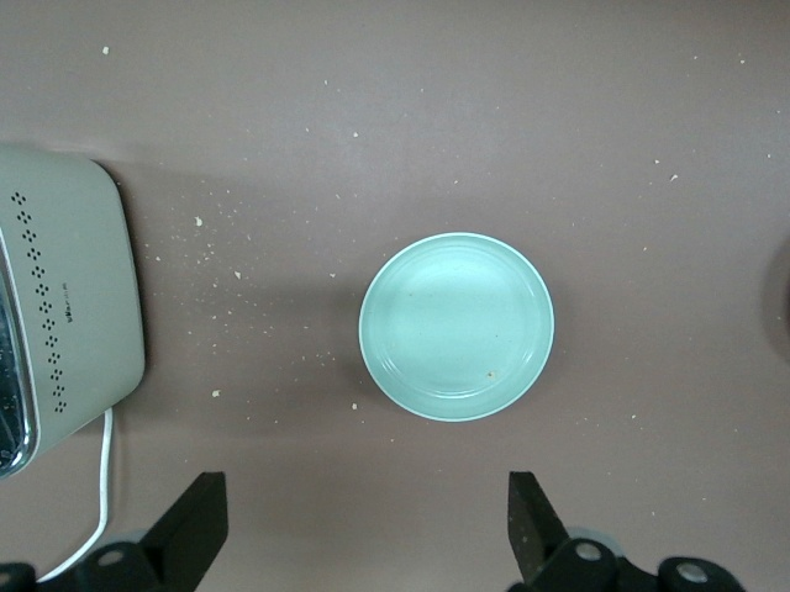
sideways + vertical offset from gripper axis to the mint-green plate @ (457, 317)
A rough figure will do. 7 cm to the right / 2 cm up
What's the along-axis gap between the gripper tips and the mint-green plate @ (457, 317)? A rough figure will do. ~34 cm
